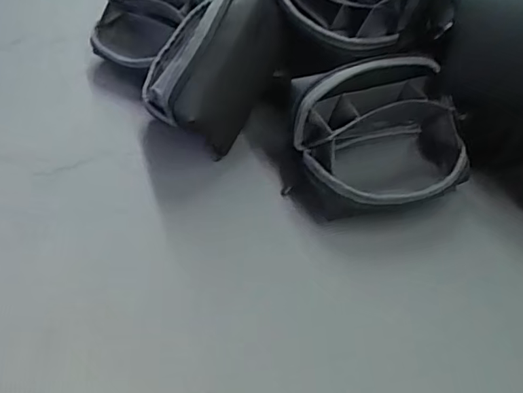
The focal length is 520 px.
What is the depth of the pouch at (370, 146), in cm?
52.0
